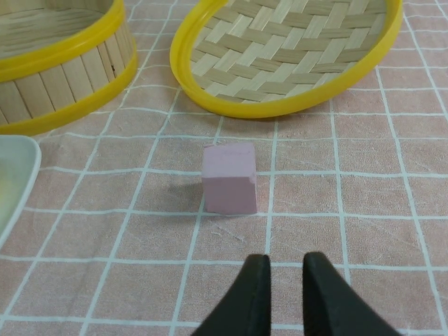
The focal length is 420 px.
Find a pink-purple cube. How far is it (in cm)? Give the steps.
Pixel: (228, 159)
Opposite edges: (227, 144), (230, 214)
Size in pixels = √((230 - 227)² + (214 - 144)²) = 70 px
True size ≈ 4.8 cm
Depth = focal length · true size / size in pixels = 420 · 4.8 / 70 = 28.8 cm
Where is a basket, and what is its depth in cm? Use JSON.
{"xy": [269, 55], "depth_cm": 42.4}
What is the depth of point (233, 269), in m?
0.260
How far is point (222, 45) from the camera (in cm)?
44.4
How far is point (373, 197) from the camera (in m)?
0.299
